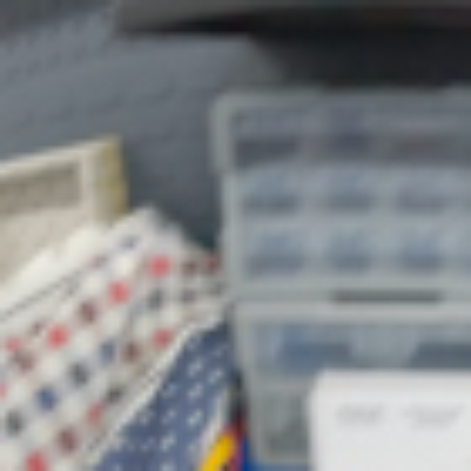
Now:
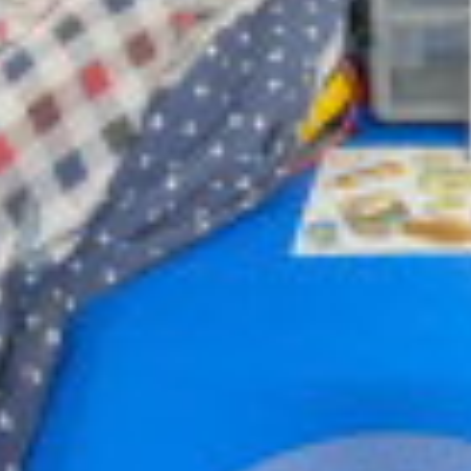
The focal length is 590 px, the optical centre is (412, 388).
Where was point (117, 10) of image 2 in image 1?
[51, 405]
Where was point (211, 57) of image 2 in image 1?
[120, 446]
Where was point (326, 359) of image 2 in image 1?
out of view
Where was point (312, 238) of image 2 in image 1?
out of view
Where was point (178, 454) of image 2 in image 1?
out of view
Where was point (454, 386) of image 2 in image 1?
out of view
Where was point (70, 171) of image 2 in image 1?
out of view
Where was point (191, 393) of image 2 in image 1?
out of view
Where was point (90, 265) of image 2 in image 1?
out of view
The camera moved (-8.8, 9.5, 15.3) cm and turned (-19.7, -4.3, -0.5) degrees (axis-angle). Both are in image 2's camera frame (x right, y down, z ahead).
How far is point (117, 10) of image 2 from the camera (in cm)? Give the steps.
Match in image 1: (51, 405)
Lens distortion: too large to triangulate
Depth by eye ≈ 26.3 cm
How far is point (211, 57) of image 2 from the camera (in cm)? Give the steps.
Match in image 1: (120, 446)
Lens distortion: too large to triangulate
Depth by eye ≈ 31.3 cm
